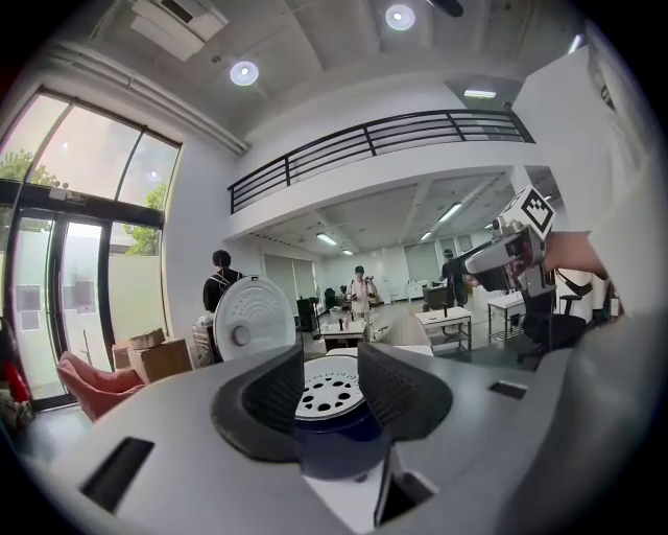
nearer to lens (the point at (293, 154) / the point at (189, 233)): The point at (189, 233)
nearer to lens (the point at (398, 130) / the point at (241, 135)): The point at (398, 130)
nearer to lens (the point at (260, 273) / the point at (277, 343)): The point at (277, 343)
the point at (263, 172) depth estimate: 2.8m
